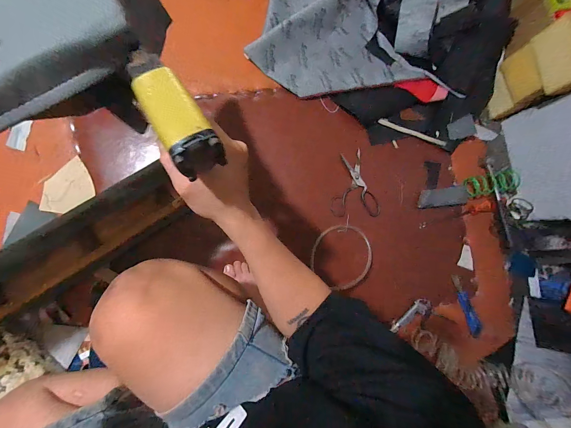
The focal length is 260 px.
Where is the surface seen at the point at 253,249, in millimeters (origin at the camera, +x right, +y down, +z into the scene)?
(-40, 44, 320)

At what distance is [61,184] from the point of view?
1.988ft

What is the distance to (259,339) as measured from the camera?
341mm

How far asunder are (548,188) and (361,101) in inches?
23.44

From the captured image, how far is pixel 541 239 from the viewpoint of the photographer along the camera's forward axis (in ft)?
2.384

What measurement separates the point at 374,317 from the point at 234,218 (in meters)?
0.557

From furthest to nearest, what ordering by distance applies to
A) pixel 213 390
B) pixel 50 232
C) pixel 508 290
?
pixel 508 290 → pixel 50 232 → pixel 213 390

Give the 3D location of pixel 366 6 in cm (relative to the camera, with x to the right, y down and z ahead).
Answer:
(22.3, -56.9, 70.1)

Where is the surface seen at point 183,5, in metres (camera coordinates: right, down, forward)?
(-0.253, -0.516, 0.633)

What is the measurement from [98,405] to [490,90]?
3.661 feet

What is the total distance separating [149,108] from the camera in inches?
8.36

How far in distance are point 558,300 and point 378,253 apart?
0.484m

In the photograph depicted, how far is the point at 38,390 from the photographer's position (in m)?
0.430

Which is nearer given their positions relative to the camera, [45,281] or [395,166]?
[45,281]

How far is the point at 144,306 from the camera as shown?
0.945ft

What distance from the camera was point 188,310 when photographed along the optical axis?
299 millimetres

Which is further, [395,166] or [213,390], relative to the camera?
[395,166]

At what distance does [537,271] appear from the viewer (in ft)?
2.452

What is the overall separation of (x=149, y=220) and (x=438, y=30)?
915 mm

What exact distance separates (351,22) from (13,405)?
42.96 inches

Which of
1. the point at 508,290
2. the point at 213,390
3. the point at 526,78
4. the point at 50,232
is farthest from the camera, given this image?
the point at 508,290

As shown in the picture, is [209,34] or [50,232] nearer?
[50,232]

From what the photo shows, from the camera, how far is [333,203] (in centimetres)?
68.9
